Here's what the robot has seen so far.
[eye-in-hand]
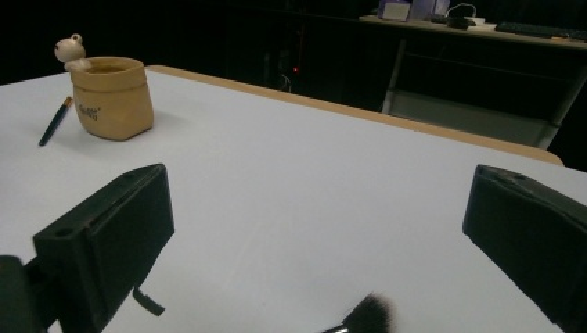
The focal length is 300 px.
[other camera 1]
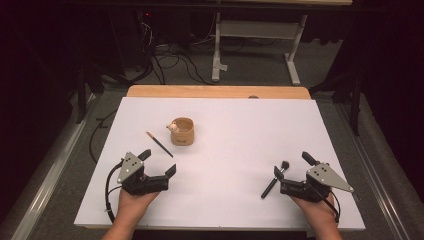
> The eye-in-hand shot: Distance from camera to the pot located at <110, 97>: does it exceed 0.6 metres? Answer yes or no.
No
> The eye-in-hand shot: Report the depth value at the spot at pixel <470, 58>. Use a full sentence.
Seen from the camera, the spot at pixel <470, 58> lies at a depth of 1.42 metres.
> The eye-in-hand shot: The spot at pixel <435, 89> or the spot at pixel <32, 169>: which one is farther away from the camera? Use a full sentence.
Between the spot at pixel <435, 89> and the spot at pixel <32, 169>, the object deeper in the scene is the spot at pixel <435, 89>.
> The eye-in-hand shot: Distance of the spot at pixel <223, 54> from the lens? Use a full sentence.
The z-distance from the camera to the spot at pixel <223, 54> is 1.43 metres.
